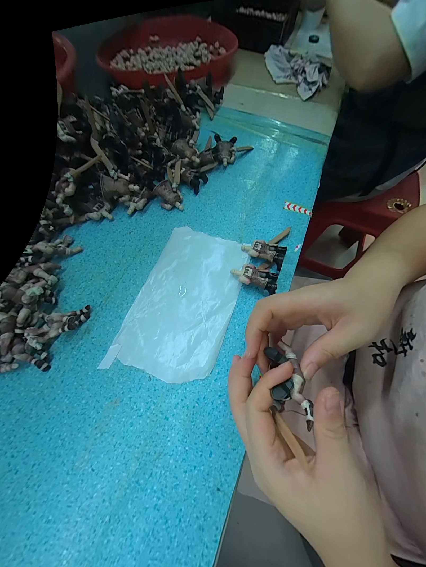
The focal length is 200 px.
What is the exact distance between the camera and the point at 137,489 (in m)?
0.18

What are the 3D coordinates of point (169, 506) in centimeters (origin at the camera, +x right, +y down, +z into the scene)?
(-3.9, 20.1, 17.8)

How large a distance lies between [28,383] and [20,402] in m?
0.02

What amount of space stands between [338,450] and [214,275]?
199 millimetres

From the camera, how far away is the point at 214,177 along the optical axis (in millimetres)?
337

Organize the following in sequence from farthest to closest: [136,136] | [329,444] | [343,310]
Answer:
1. [136,136]
2. [343,310]
3. [329,444]

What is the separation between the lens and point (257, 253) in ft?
0.86

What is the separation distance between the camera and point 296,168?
0.35 metres

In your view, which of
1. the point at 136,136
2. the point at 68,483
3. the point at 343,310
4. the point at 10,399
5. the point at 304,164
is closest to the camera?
the point at 343,310

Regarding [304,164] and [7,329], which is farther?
[304,164]

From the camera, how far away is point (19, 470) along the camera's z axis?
0.18m

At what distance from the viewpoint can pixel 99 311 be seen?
0.797 feet

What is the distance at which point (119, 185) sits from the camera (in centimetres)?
27.1

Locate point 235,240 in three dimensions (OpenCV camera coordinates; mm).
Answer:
(33, -63, 293)

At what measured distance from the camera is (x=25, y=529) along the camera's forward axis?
0.550ft

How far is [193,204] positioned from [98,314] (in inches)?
8.24

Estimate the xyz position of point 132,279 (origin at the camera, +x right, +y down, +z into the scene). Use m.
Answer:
(-0.106, -0.005, 0.261)

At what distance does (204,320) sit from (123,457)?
0.15 meters

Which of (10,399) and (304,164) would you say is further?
(304,164)

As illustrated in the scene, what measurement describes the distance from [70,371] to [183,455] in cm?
14.7

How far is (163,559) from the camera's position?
16.5 centimetres

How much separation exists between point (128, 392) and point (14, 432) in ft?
0.36

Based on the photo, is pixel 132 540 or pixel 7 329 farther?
pixel 7 329
